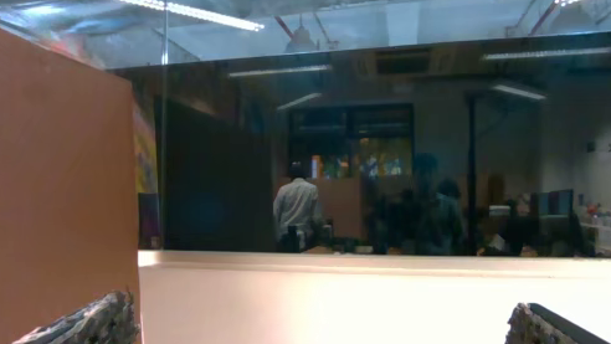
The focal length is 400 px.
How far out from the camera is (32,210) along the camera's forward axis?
663mm

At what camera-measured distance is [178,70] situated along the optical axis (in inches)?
40.10

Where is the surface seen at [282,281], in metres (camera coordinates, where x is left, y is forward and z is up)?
(0.045, 0.813, -0.220)

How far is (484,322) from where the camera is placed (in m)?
0.712

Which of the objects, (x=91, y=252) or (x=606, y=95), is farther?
(x=606, y=95)

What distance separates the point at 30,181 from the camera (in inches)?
26.10

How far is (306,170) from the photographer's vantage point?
0.978 m

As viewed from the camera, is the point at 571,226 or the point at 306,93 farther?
the point at 306,93

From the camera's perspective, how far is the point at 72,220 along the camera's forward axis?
0.730m

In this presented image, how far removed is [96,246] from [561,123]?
3.247 feet

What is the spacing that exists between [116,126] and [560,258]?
0.895 m

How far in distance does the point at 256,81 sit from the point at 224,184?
268 millimetres

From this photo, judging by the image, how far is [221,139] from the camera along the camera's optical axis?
0.984 m

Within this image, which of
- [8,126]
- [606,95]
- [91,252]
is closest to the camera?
[8,126]

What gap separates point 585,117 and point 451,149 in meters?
0.294

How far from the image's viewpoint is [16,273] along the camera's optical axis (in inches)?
24.81

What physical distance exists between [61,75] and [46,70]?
1.14 inches

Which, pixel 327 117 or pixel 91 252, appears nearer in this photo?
pixel 91 252

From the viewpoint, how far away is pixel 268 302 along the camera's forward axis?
81.7 cm

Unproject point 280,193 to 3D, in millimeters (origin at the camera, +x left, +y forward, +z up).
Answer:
(58, 949, -49)

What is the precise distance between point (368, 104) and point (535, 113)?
1.229 feet

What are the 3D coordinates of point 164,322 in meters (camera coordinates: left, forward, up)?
(0.299, 0.872, -0.321)

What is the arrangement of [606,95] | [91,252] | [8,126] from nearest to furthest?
1. [8,126]
2. [91,252]
3. [606,95]
